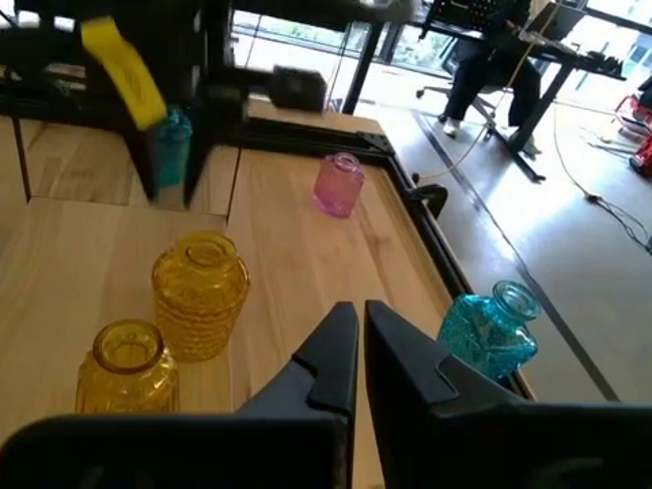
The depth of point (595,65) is 107 inches.
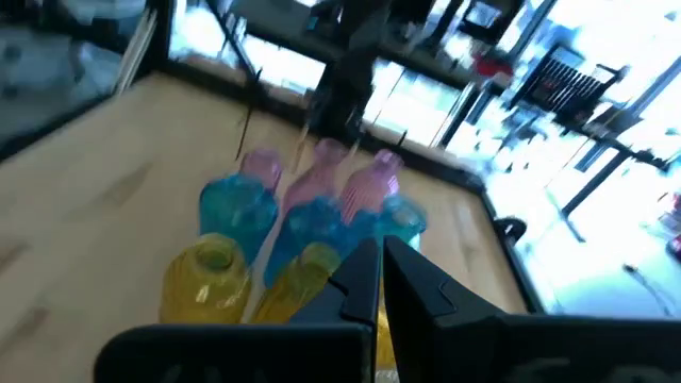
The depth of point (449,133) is 115 inches.
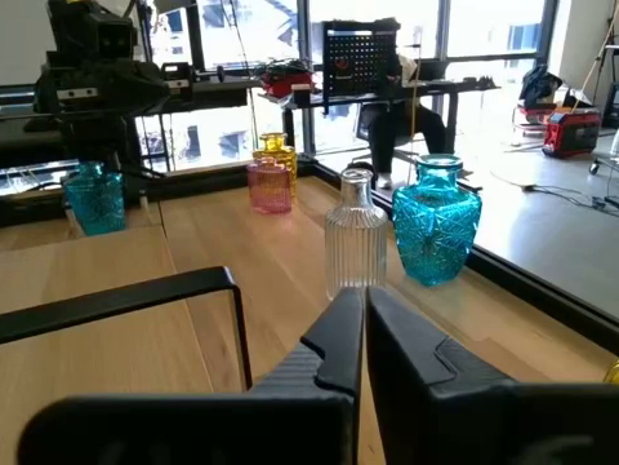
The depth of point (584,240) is 93 inches.
